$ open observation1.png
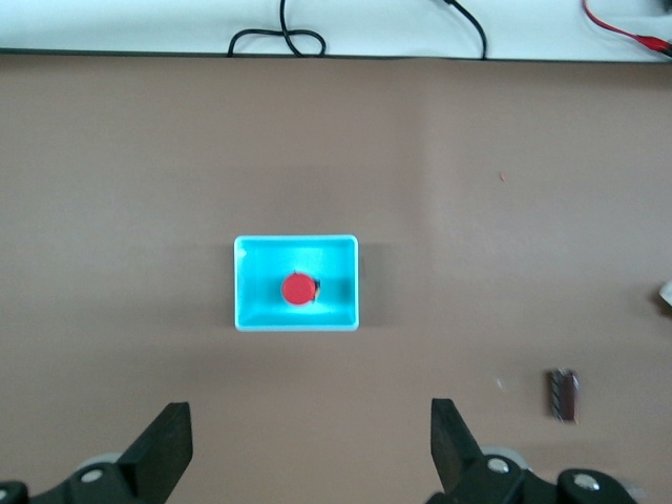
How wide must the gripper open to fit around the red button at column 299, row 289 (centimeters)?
About 4.1 cm across.
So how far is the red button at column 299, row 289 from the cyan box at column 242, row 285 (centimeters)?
That's roughly 7.9 cm.
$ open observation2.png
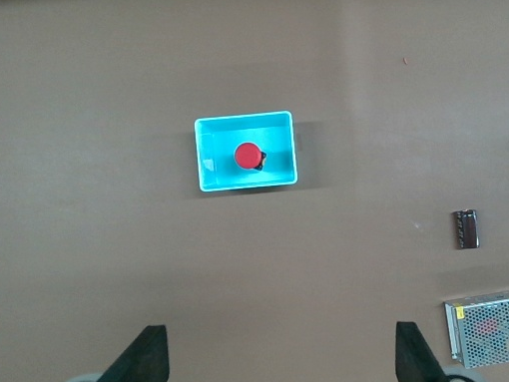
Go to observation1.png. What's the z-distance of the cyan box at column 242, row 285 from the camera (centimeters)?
Maybe 49.6 cm.
